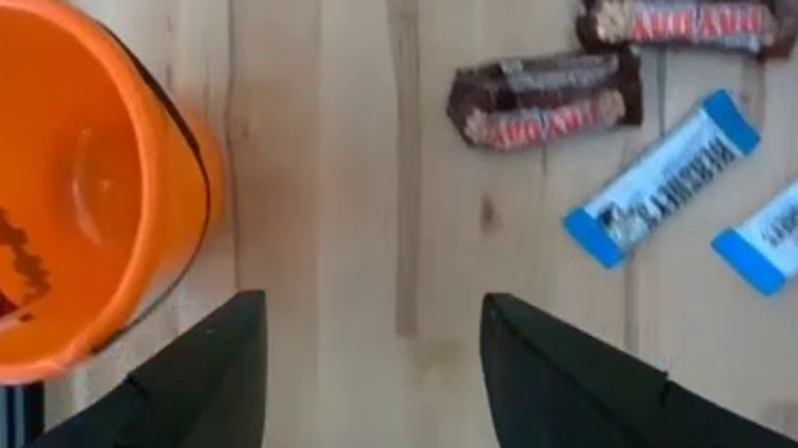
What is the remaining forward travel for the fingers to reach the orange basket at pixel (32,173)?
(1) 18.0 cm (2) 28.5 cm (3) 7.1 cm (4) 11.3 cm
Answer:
2
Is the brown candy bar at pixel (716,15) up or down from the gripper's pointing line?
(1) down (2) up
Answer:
2
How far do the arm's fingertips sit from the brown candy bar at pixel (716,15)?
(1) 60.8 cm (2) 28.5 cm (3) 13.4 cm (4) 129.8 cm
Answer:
2
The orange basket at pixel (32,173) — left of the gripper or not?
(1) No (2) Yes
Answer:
2
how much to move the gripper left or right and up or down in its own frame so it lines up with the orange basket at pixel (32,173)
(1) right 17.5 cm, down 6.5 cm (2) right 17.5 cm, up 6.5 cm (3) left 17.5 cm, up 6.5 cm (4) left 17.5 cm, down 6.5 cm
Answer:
4
